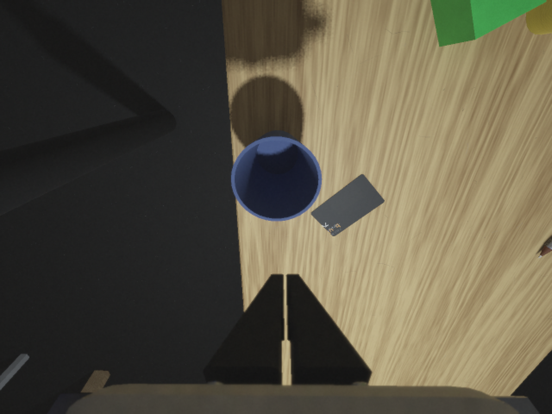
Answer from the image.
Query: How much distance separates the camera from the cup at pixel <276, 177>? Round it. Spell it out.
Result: thirty centimetres
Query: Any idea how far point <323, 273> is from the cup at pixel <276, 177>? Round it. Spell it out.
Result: eighteen centimetres
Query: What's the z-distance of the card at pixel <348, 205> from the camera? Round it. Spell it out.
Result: thirty-three centimetres
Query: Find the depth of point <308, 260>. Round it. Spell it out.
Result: thirty-seven centimetres
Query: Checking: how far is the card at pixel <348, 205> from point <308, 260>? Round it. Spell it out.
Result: eleven centimetres
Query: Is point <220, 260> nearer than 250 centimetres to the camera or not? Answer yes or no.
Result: yes
